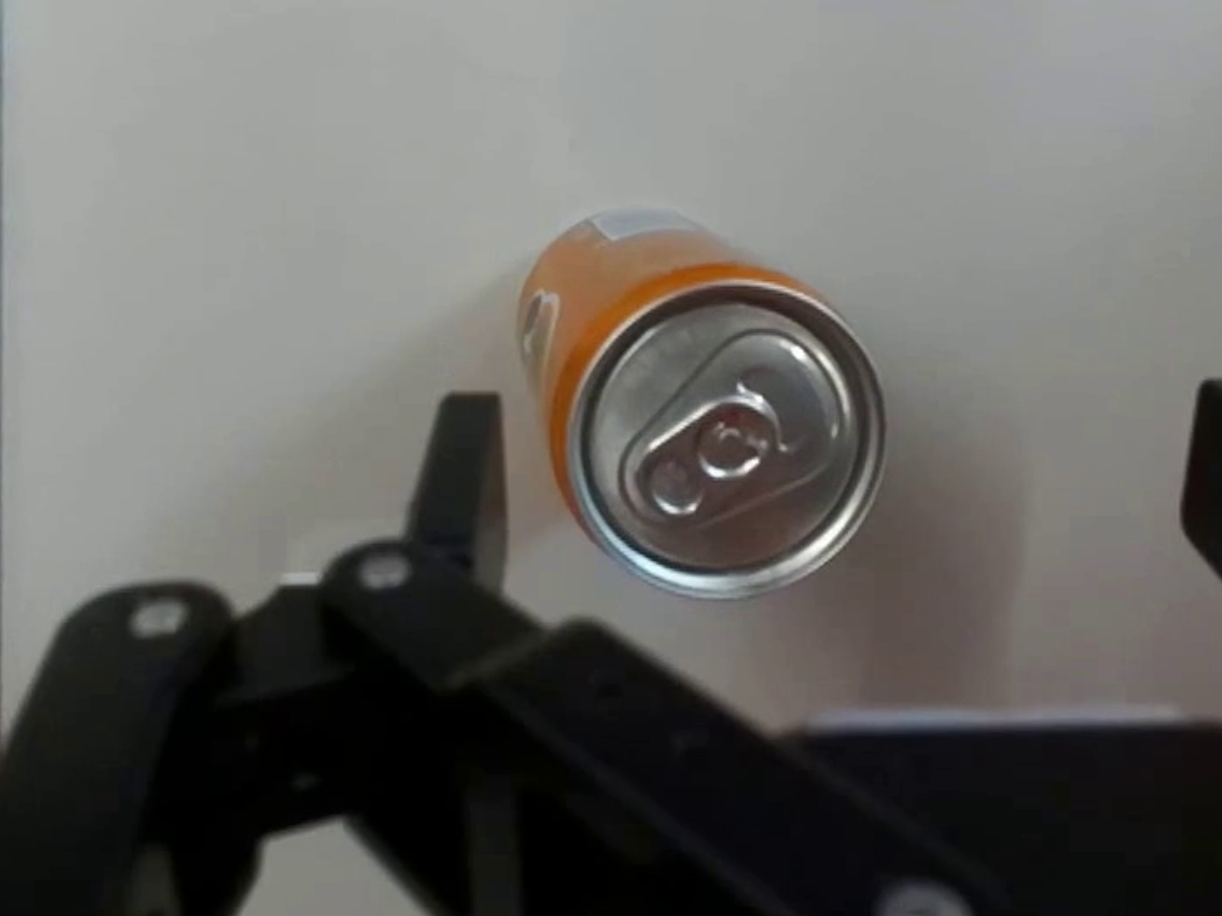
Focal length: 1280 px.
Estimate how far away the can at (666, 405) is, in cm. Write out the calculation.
Actual size ≈ 5.2 cm
Opposite edges: (548, 439), (863, 351)
Apparent size = √((863 − 548)² + (439 − 351)²) = 327 px
Distance = focal length × actual size ÷ apparent size = 1280 × 5.2 ÷ 327 = 20.4 cm
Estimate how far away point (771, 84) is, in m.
0.30
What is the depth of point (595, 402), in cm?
19.9
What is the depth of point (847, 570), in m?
0.33
